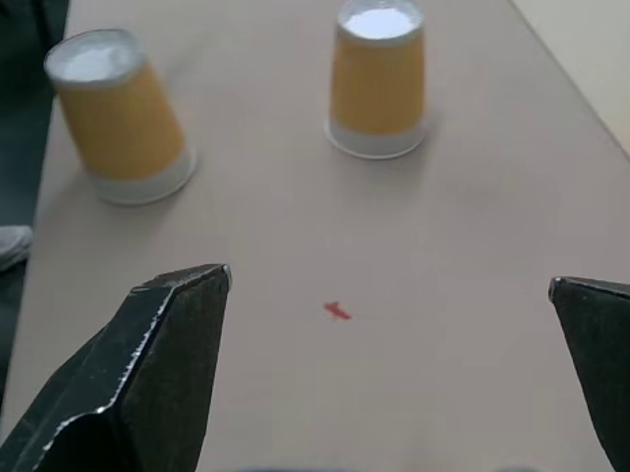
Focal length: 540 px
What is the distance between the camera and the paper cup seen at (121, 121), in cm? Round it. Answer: 30
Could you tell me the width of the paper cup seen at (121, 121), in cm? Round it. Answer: 6
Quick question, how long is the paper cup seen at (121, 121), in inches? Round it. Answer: 4
